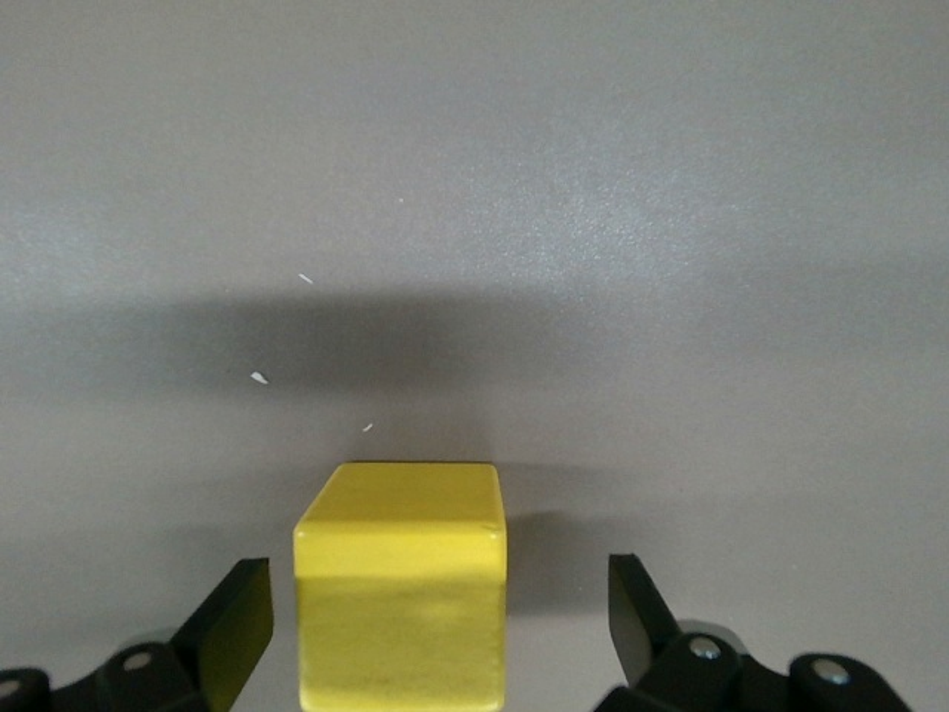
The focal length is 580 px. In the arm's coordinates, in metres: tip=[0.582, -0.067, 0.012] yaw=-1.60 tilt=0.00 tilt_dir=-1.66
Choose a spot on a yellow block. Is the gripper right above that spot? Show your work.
Yellow block: at (401, 586)
Going straight down, the gripper lands at: (440, 567)
Gap right in the image ≈ -0.006 m
Gap up in the image ≈ 0.014 m (measured parallel to the ground, though from here the point appears below the landing spot)
Image right, in the arm's axes = (cos(yaw), sin(yaw)) = (cos(-1.60), sin(-1.60)) = (-0.029, -1.000)
Image up, in the arm's axes = (-sin(yaw), cos(yaw)) = (1.000, -0.029)
Move = gap right × image right + gap up × image up = -0.006 × (-0.029, -1.000) + 0.014 × (1.000, -0.029) = (0.014, 0.006) m
Goal = tip + move = (0.582, -0.067) + (0.014, 0.006) = (0.596, -0.061) m
Length of the move = √(0.014² + 0.006²) = 0.015 m
Lined up (within 0.02 m)? 0.015 < 0.02, so yes
